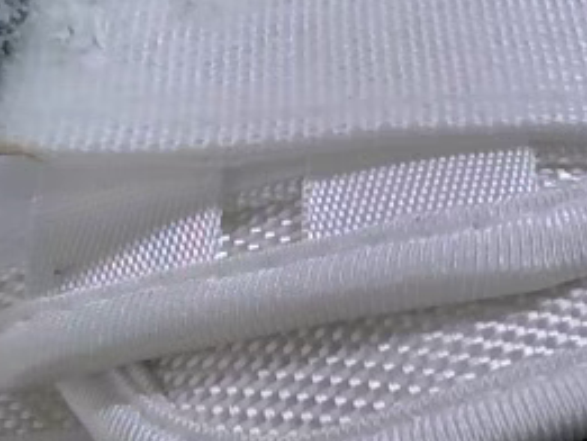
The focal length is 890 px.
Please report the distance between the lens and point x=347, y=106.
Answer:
About 8.1 cm.
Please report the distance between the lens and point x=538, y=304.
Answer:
About 6.8 cm.
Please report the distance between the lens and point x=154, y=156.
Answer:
About 8.2 cm.
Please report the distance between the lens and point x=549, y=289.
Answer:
About 6.9 cm.
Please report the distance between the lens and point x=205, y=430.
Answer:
About 7.2 cm.
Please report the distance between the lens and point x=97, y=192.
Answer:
About 8.6 cm.
